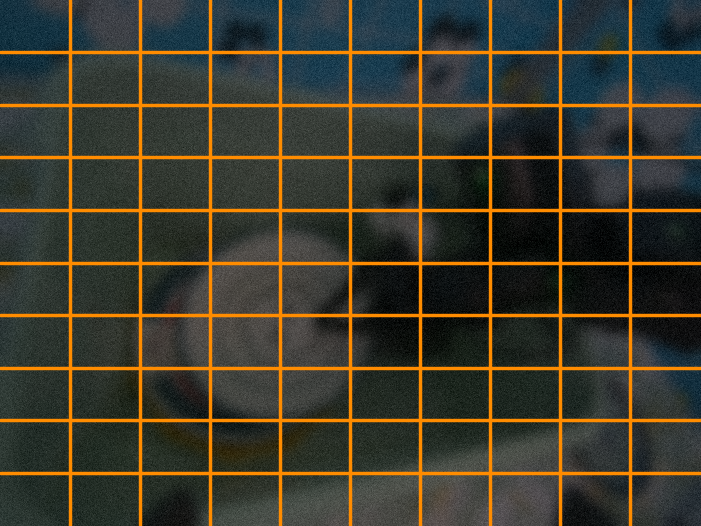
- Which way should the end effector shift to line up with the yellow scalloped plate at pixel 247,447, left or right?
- The answer is left.
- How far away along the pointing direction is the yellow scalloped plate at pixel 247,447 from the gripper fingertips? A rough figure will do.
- 18 cm ahead.
